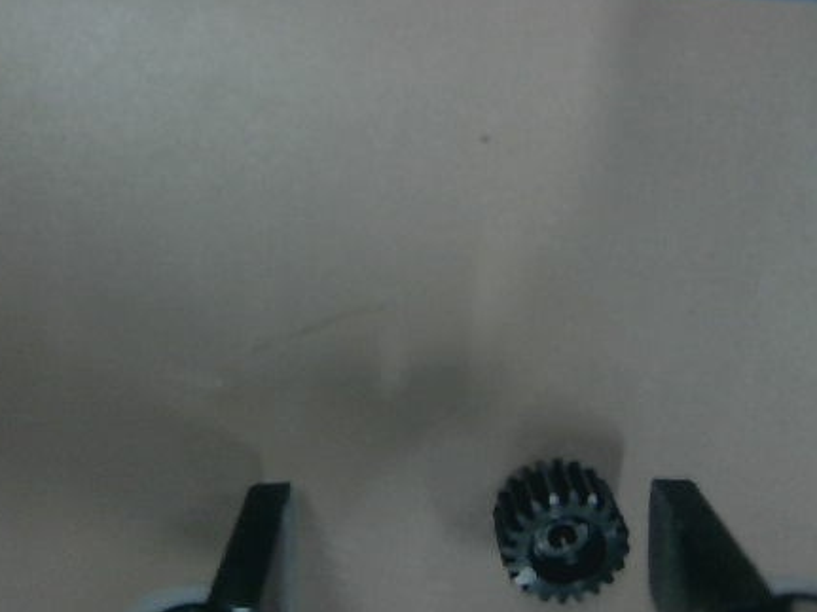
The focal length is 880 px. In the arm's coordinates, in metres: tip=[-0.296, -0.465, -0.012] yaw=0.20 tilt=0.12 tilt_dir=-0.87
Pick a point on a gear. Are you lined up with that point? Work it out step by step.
Gear: pixel (562, 527)
Spot straight below the gripper: (469, 523)
Gap right in the image ≈ 0.015 m
Gap up in the image ≈ 0.004 m
Image right, in the arm's axes = (cos(yaw), sin(yaw)) = (cos(0.20), sin(0.20)) = (0.980, 0.199)
Image up, in the arm's axes = (-sin(yaw), cos(yaw)) = (-0.199, 0.980)
Move = gap right * image right + gap up * image up = 0.015 * (0.980, 0.199) + 0.004 * (-0.199, 0.980) = (0.014, 0.007) m
New position = tip + move = (-0.296, -0.465) + (0.014, 0.007) = (-0.282, -0.458) m
Length of the move = sqrt(0.014^2 + 0.007^2) = 0.016 m
Lined up (within 0.02 m)? 0.016 < 0.02, so yes
